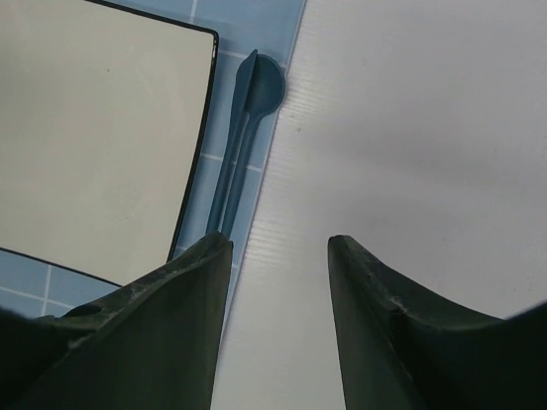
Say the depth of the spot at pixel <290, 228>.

12.6 inches.

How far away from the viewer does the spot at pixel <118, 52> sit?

11.6 inches.

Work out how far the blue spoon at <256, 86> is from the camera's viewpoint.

11.4 inches.

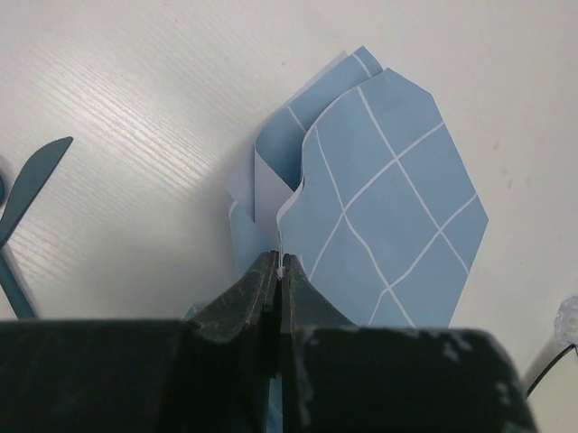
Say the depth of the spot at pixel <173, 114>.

9.8 inches.

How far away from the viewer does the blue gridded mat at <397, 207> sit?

12.7 inches.

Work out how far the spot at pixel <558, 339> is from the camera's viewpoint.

17.0 inches.

